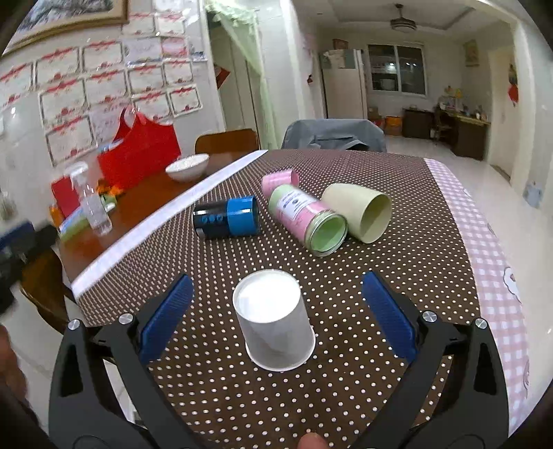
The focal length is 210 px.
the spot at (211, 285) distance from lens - 0.28 m.
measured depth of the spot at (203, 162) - 0.68 m.
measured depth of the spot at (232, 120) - 2.34 m.
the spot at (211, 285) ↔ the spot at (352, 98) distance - 3.79 m.
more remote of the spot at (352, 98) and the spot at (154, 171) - The spot at (352, 98).
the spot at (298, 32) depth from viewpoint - 1.87 m.
